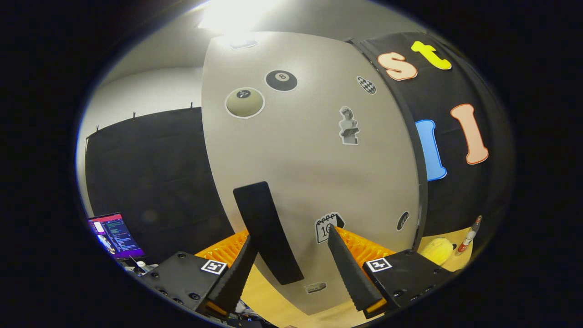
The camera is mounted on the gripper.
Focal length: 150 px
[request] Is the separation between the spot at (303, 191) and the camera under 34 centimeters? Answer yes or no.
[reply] yes
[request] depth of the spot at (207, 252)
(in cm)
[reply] 8.4
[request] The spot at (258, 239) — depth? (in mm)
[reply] 121
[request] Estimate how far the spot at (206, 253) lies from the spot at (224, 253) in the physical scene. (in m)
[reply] 0.015
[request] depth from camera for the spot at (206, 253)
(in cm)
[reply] 8.2
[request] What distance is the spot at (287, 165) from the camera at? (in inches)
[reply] 6.4
